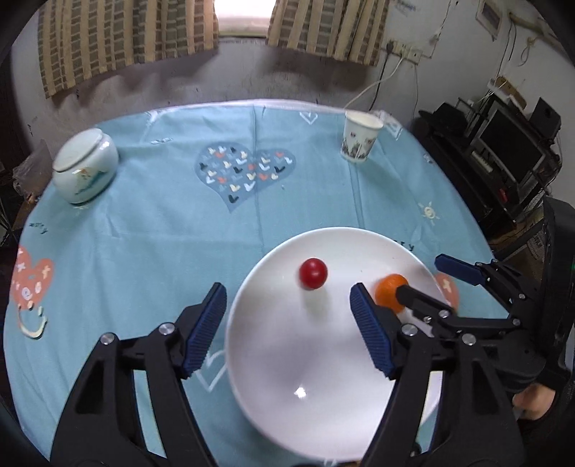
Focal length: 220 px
Comparing the paper cup and the dark red tomato at (314, 269), the physically smaller object is the dark red tomato.
Going from the plate at (306, 382) to the dark red tomato at (314, 269) in camera left/right, up/down and forward/back terms: 0.008m right, 0.108m up and 0.039m forward.
Against the paper cup, in depth from the camera, the plate at (306, 382) is closer.
The vertical direction in the picture that takes the plate at (306, 382) to the paper cup is up.
